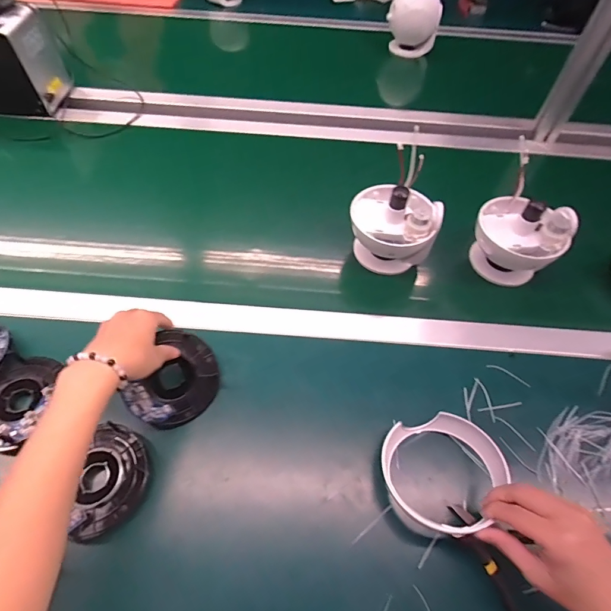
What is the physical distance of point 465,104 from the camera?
3.537 feet

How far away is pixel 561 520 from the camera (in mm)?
300

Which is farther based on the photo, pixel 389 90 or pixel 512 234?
pixel 389 90

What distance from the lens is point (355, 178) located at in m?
0.721

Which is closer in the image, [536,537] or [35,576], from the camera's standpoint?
[35,576]

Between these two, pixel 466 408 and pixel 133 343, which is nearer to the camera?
pixel 133 343

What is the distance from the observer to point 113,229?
42.54 inches

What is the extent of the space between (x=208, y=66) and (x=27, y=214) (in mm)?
912

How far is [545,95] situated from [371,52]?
516 mm

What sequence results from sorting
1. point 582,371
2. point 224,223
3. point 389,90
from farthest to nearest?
1. point 389,90
2. point 224,223
3. point 582,371

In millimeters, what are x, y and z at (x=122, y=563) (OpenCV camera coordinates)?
(-178, 251, 373)

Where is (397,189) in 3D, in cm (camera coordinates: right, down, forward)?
(12.0, -15.2, 50.0)

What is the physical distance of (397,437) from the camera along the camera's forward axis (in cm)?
42.0

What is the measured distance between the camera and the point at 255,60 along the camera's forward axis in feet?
4.603

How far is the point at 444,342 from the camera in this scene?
529 mm

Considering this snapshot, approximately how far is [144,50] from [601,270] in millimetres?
1673

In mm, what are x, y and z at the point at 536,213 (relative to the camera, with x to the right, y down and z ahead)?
(304, -121, 505)

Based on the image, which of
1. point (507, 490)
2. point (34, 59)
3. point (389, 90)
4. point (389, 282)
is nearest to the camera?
point (507, 490)

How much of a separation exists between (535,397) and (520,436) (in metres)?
0.061

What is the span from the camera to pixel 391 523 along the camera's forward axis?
0.389 metres

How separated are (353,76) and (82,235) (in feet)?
3.078

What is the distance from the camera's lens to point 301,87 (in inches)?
54.41
